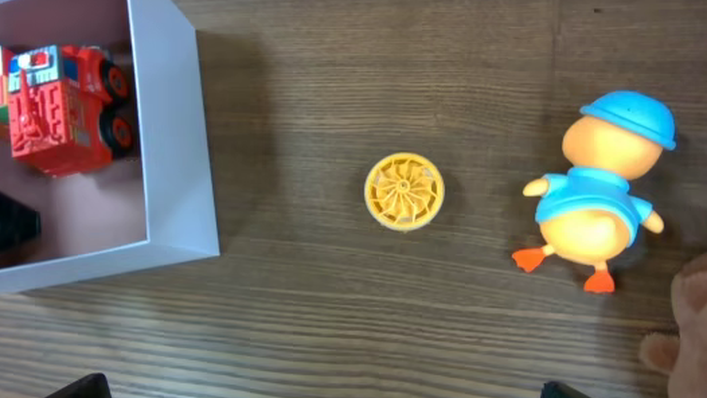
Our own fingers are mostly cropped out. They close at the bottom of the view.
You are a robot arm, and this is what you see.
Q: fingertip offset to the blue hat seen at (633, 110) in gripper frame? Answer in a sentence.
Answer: My fingers reach the blue hat seen at (633, 110) once I move 16.7cm to the right, 3.5cm up and 17.8cm forward.
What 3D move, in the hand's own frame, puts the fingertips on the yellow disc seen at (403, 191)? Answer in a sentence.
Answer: The hand-frame displacement from the fingertips to the yellow disc seen at (403, 191) is 4.5cm to the right, 2.0cm down and 19.9cm forward.
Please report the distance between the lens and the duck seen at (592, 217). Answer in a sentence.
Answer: The range from the camera to the duck seen at (592, 217) is 24.1cm.
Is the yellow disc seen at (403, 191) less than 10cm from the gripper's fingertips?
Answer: No.
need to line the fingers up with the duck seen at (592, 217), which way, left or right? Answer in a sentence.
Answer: The duck seen at (592, 217) is positioned to the gripper's right.
